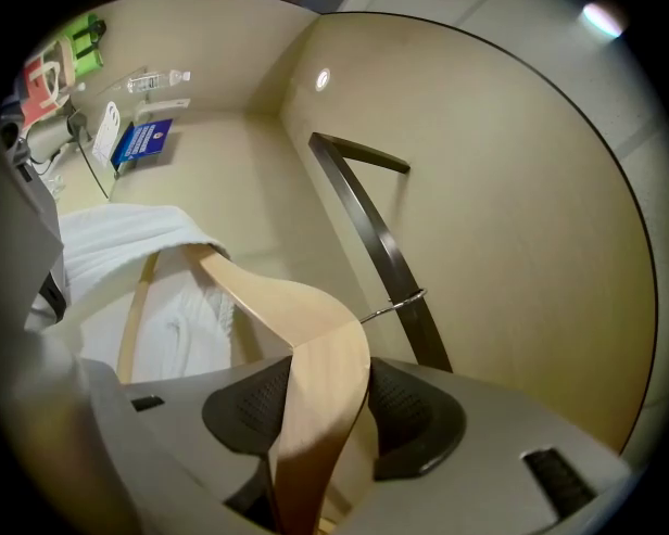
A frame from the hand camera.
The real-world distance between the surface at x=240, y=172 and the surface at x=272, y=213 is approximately 19.1 cm.
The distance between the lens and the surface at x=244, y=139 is 49.4 cm.
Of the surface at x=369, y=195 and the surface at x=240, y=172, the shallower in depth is the surface at x=369, y=195.
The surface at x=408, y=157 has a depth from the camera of 27.0 cm.
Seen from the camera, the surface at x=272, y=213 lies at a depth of 42.7 cm.
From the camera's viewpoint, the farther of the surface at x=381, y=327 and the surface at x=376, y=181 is the surface at x=381, y=327.
